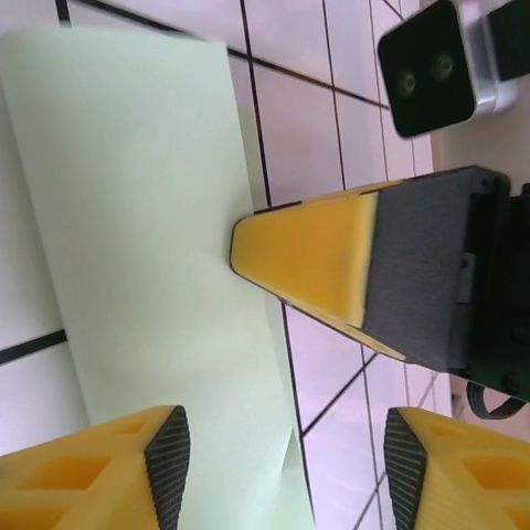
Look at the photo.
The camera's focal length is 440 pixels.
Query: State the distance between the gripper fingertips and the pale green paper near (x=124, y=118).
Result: Distance is 10.2 centimetres.
